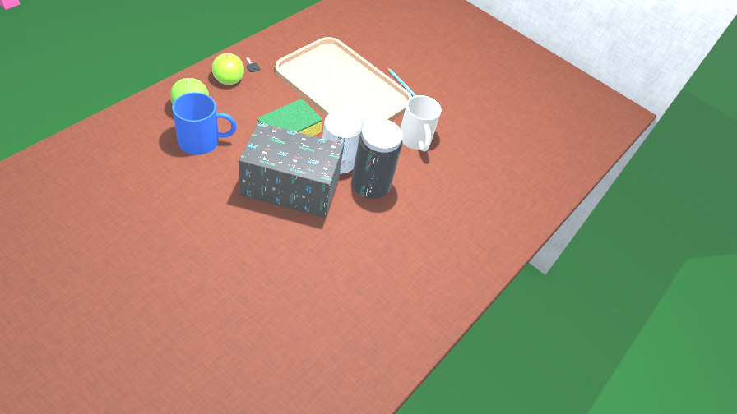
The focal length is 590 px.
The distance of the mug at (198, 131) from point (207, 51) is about 1.480 m.
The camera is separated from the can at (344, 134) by 1.089 m.
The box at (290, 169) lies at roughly 1.034 m from the camera.
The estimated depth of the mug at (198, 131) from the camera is 1.104 m.
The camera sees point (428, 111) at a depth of 1.243 m.
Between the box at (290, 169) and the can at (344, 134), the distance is 0.127 m.
